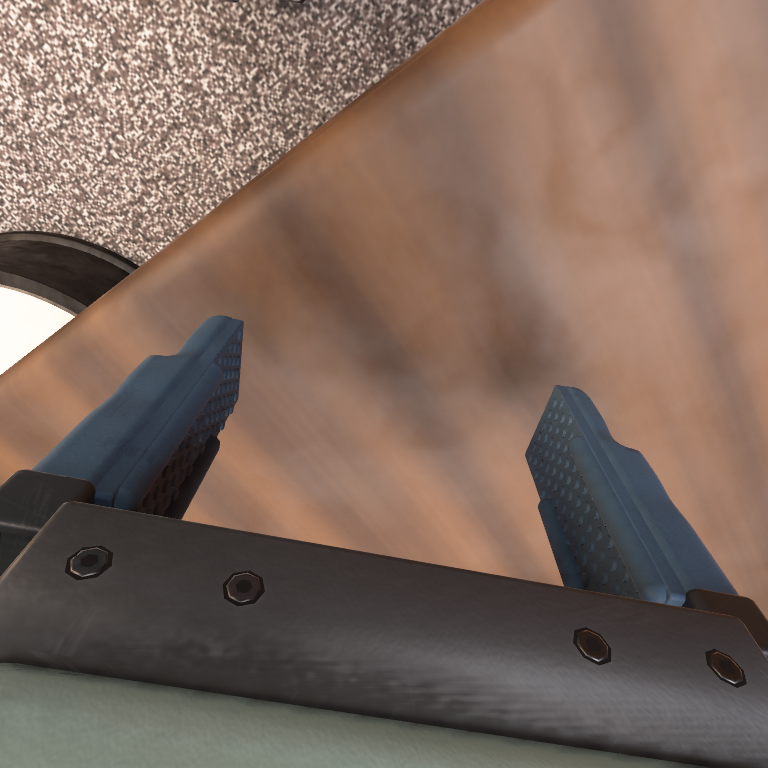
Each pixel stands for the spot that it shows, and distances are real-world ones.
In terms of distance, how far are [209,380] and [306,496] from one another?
11.0 cm

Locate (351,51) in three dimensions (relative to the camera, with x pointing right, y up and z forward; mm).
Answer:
(-56, 568, 842)

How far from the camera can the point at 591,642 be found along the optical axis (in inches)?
2.40

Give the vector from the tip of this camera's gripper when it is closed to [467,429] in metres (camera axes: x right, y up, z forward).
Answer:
(0.030, -0.015, 0.039)

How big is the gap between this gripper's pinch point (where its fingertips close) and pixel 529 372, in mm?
56

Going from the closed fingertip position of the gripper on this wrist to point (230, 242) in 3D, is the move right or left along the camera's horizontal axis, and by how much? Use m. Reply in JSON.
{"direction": "left", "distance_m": 0.053}

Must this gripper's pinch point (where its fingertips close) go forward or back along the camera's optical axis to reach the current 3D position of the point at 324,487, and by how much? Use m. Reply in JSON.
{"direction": "forward", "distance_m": 0.055}

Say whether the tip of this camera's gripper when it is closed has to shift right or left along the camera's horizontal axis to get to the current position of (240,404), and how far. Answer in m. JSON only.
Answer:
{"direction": "left", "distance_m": 0.058}

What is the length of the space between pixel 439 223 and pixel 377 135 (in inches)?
1.23

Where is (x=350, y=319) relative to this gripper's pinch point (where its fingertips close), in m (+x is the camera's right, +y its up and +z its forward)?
(-0.015, 0.025, 0.018)

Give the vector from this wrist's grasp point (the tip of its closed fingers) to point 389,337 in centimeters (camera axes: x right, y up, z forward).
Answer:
(-0.1, 1.9, 2.1)

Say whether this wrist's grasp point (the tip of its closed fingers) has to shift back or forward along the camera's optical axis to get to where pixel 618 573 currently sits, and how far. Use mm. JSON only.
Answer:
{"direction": "back", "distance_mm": 54}

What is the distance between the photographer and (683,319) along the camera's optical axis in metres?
0.167

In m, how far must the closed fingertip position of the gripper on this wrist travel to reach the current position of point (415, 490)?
0.070

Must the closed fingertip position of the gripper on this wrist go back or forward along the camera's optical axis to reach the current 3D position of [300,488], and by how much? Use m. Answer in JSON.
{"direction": "forward", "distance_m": 0.056}

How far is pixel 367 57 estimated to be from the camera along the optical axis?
0.845m

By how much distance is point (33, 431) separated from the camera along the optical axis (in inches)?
7.86

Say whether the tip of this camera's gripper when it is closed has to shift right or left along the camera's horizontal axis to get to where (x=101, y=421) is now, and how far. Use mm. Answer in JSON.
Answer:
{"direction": "left", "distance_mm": 56}

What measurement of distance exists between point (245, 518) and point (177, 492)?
0.116 m

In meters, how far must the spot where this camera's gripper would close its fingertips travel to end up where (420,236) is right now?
0.050
